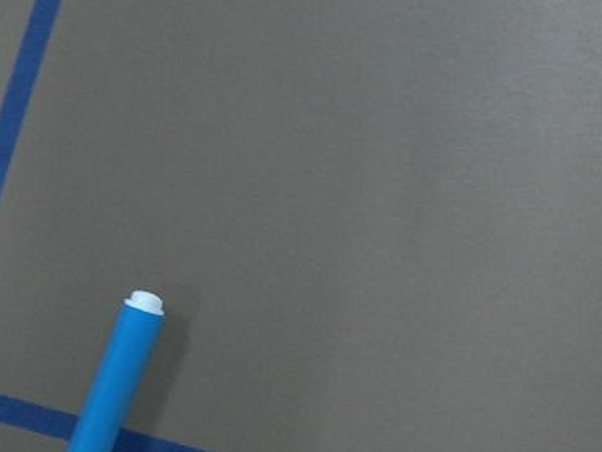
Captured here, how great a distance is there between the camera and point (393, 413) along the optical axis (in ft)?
0.931

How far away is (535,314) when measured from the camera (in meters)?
0.290

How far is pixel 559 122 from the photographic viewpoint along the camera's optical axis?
0.303m

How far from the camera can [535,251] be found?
0.966 feet

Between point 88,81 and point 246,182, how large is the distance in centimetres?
7.5

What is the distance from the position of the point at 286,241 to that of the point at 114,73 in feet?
0.315

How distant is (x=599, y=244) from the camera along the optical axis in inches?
11.61

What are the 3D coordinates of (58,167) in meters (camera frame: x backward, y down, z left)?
(-0.299, -0.023, 0.094)

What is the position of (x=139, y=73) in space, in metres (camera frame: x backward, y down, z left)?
(-0.305, -0.061, 0.064)

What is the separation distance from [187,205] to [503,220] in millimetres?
124

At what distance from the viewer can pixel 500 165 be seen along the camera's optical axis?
0.300m

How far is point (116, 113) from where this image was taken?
0.302 meters

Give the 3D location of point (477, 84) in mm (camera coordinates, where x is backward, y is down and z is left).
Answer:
(-305, -56, -71)

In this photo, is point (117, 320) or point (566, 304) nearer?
point (117, 320)

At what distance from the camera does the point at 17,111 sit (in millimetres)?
302

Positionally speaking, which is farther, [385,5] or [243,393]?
[385,5]

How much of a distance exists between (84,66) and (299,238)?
0.110 metres

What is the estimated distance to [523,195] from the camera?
29.8cm

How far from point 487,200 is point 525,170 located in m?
0.020

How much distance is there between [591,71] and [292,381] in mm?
172
